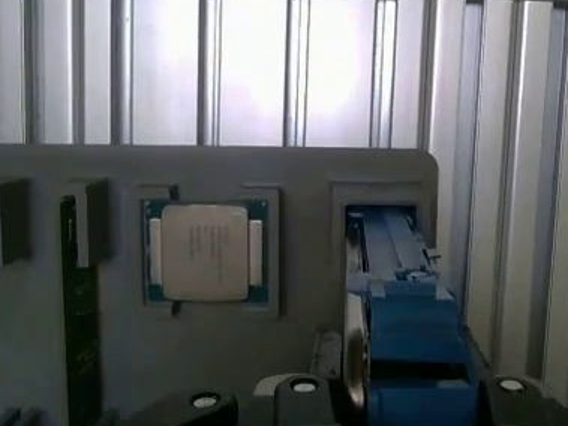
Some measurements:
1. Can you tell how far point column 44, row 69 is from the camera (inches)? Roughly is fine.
11in
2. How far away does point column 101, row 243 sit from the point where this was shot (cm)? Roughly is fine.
27cm
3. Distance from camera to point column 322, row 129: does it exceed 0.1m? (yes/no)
yes
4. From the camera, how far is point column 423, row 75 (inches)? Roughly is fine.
10in
